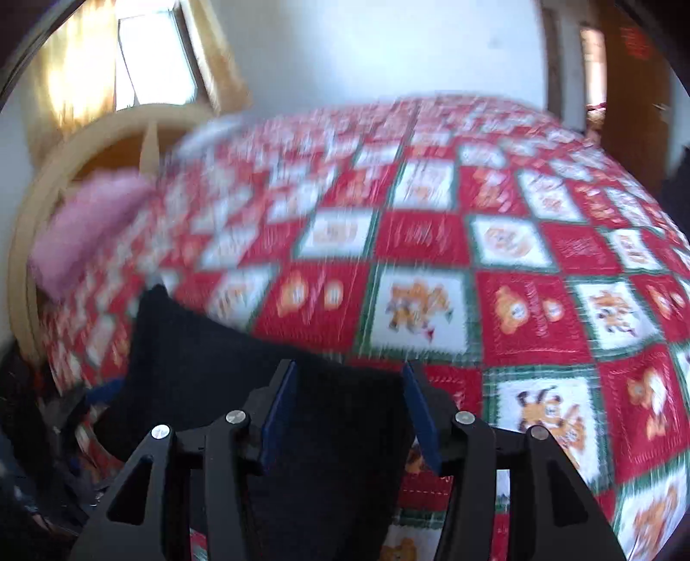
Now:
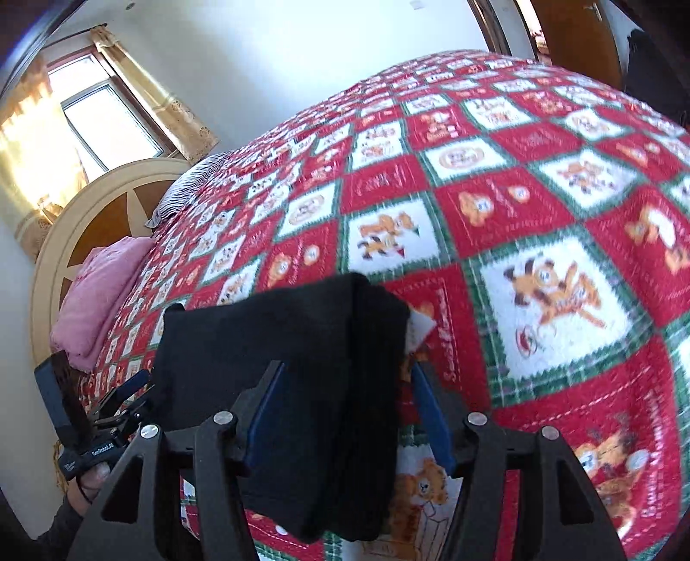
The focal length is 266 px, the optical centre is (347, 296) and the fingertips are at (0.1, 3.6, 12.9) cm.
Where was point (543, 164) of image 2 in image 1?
[580, 282]
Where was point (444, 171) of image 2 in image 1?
[487, 251]
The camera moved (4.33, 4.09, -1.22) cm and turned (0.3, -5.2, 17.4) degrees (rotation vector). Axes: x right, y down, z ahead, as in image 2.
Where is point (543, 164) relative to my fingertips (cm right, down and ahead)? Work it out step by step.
Same point in image 1: (580, 282)
Lens distortion: too large to triangulate
Estimated depth ≈ 17.2 cm
Right of the camera ≈ 18.1 cm
Down from the camera ≈ -12.2 cm
Offset = (right, down, depth) - fingertips = (18.1, -12.2, 17.2) - (0.1, 3.6, 12.9) = (18.0, -15.8, 4.3) cm
Is that point where the fingertips would close? no
